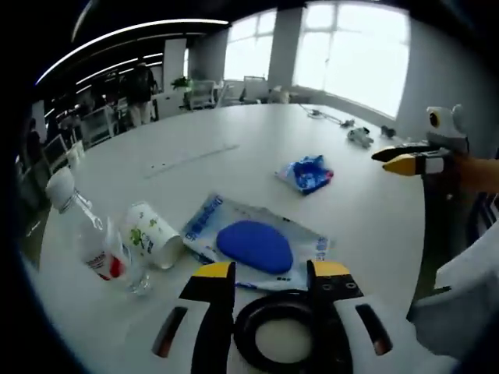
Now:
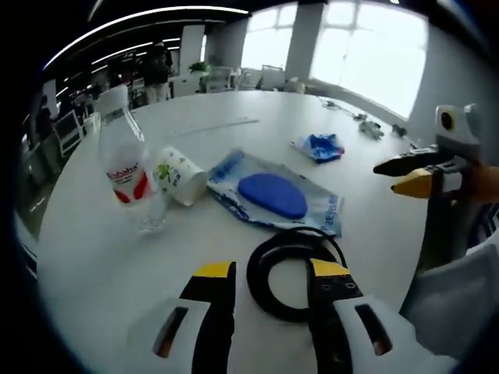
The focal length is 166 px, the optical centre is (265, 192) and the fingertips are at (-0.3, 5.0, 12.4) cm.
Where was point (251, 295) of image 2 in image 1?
[240, 354]
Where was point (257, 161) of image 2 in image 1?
[236, 206]
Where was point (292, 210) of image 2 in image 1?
[276, 265]
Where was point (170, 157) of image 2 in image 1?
[140, 218]
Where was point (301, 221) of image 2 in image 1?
[286, 277]
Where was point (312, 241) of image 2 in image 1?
[298, 298]
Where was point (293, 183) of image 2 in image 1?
[276, 229]
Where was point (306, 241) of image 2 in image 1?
[292, 300]
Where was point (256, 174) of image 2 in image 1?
[236, 223]
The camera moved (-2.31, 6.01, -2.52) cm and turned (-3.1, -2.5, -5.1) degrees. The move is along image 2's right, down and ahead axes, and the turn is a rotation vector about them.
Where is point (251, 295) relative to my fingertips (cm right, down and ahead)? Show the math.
Same point in image 1: (240, 354)
Lens distortion: too large to triangulate
Depth ≈ 14.7 cm
Right of the camera ≈ -1.4 cm
Down from the camera ≈ 10.7 cm
From the fingertips = (right, down, depth) - fingertips = (-1.4, 10.7, 14.7) - (-0.3, 5.0, 12.4) = (-1.1, 5.7, 2.3) cm
Between the fingers? no
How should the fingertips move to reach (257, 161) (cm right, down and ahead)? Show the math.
Same point in image 1: (236, 206)
Lens distortion: small
Without the rotation = (236, 206) rotated by (3.1, 2.5, 5.1) degrees = (243, 195)
Parallax in y = 195 - 161 = 34 px
Pixels from centre = 195 - 192 = 3 px
Depth = (focal length · move down - pixels from centre · move ahead) / parallax = (166 · 6.01 - 3 · (-2.52)) / 34 = (997.66 - (-7.56)) / 34 = 1005.22 / 34 = 29.6 cm
Right of the camera = (x - centre x) · depth / focal length = (257 - 265) · 29.6 / 166 = -1.4 cm
Down from the camera = (y - centre y) · depth / focal length = (161 - 192) · 29.6 / 166 = -5.5 cm
From the fingertips = (right, down, depth) - fingertips = (-1.4, -5.5, 29.6) - (-0.3, 5.0, 12.4) = (-1.1, -10.5, 17.2) cm
Between the fingers? no
